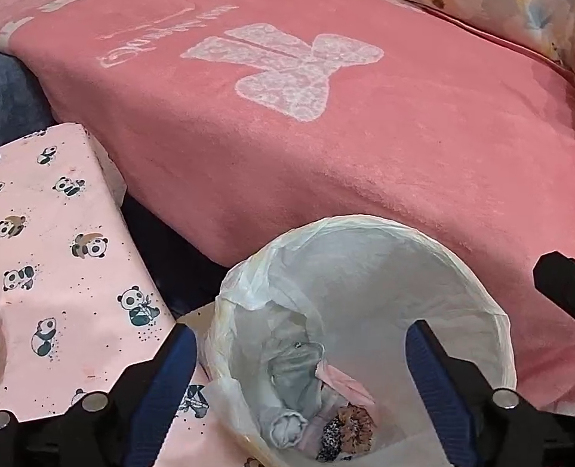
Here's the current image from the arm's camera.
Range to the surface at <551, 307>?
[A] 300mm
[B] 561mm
A
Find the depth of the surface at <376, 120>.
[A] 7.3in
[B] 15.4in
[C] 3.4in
B
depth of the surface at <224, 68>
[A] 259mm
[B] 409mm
B
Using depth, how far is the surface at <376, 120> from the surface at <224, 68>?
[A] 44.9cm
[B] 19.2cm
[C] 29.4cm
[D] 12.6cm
B
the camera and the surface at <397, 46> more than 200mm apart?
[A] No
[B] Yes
B
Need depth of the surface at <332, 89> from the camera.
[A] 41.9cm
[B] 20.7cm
A
